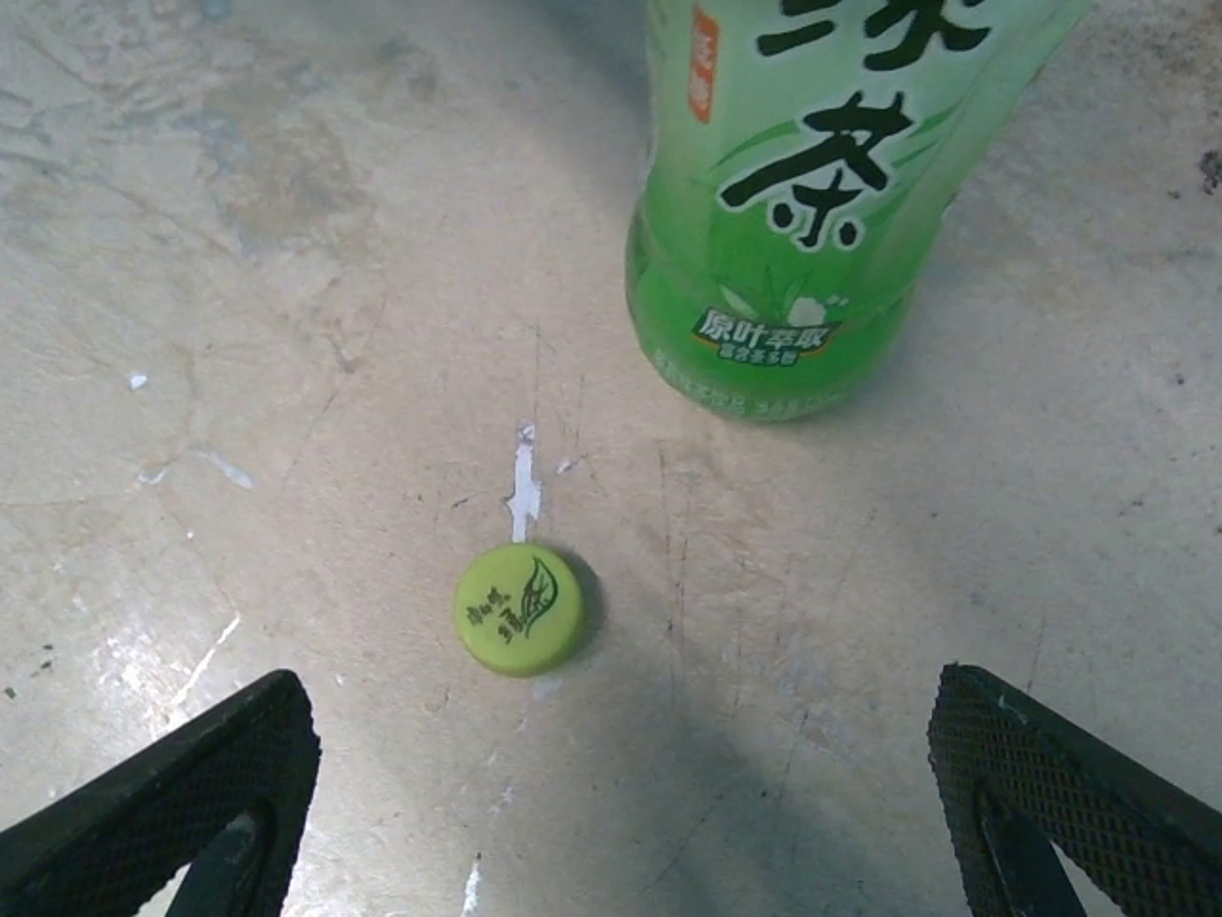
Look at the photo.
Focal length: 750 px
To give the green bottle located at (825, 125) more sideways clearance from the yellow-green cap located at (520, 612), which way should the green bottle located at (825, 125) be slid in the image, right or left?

right

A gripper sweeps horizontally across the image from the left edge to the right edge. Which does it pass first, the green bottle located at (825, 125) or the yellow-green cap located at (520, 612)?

the yellow-green cap

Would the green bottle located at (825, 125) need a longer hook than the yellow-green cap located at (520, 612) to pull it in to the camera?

no

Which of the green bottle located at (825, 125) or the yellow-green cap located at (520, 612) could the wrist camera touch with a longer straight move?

the yellow-green cap

